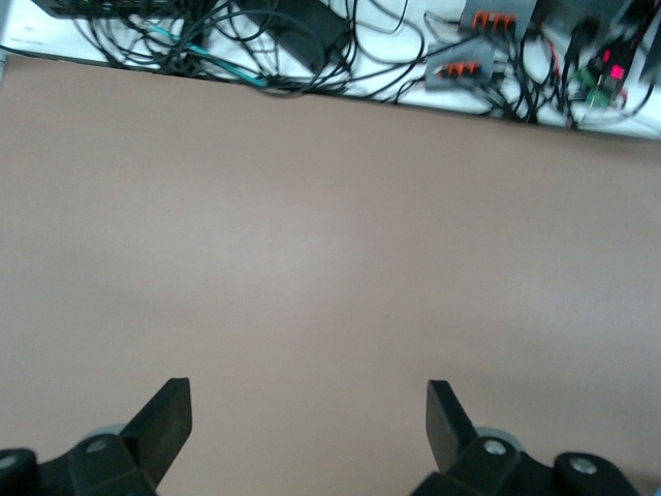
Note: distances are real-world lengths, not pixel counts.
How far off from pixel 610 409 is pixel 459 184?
14.26 inches

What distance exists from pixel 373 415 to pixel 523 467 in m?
0.495

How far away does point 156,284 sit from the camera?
619mm

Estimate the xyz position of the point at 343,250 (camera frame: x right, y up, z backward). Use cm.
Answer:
(1.4, 0.3, -58.7)

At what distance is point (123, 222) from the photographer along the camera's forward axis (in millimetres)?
635

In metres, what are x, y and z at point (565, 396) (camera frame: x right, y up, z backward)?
(0.312, -0.193, -0.534)

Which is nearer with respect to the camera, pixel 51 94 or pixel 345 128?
pixel 345 128

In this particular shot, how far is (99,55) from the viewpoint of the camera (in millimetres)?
664

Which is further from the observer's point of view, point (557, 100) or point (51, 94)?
point (51, 94)

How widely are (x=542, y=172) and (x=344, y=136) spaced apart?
0.947 ft

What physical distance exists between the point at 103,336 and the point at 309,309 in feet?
1.083

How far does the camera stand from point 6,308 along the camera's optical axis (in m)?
0.646

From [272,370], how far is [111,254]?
0.317 m

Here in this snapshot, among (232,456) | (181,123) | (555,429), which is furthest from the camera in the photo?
(181,123)

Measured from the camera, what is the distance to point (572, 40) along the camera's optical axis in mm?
547

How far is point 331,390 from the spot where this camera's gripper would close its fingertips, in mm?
430

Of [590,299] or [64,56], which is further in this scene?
[64,56]

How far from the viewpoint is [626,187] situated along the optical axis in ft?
1.795

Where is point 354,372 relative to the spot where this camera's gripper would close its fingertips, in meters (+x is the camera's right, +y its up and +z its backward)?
(0.040, -0.109, -0.406)

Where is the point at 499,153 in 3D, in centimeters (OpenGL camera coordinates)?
(23.8, 14.2, -57.2)

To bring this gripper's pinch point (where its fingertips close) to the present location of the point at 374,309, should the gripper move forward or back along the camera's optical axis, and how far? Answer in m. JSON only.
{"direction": "forward", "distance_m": 0.410}

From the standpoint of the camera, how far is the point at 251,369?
589 mm

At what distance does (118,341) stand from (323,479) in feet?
1.227

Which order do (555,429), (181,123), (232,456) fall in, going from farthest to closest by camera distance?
(181,123) > (232,456) > (555,429)

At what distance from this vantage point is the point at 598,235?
1.792ft

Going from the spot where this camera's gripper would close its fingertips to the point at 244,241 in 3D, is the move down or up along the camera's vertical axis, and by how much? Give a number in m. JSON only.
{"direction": "up", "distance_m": 0.079}

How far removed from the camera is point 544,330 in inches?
21.42
